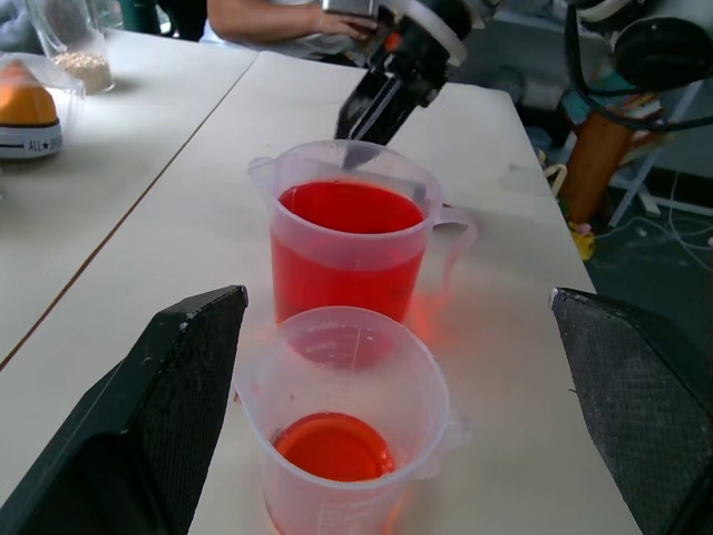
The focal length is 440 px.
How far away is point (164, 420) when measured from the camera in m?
0.062

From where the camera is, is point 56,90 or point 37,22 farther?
point 37,22

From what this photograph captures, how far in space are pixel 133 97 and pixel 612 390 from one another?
556mm

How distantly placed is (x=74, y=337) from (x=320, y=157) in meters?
0.182

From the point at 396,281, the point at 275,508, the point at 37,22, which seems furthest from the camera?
the point at 37,22

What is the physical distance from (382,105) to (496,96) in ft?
1.451

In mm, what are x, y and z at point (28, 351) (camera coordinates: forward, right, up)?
(248, -187, -47)

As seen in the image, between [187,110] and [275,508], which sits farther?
[187,110]

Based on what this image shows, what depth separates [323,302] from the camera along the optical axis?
23.1 centimetres

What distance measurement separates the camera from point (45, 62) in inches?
14.39

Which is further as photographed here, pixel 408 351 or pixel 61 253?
pixel 61 253

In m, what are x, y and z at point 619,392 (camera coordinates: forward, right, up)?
(0.075, 0.045, -0.021)

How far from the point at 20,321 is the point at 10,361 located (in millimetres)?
29

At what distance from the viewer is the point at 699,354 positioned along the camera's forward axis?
65mm

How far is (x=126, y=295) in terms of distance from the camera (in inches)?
11.30

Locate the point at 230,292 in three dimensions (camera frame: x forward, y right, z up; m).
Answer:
(0.094, -0.027, -0.005)

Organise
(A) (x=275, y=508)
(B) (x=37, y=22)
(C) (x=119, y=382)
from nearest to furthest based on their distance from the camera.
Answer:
(C) (x=119, y=382) < (A) (x=275, y=508) < (B) (x=37, y=22)

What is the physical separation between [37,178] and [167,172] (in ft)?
0.334

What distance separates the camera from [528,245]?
38.8 centimetres

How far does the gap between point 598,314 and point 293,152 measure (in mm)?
200

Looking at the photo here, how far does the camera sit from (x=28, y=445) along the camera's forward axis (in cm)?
21.2

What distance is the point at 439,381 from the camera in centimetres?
17.0

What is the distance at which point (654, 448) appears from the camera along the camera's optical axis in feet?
0.216
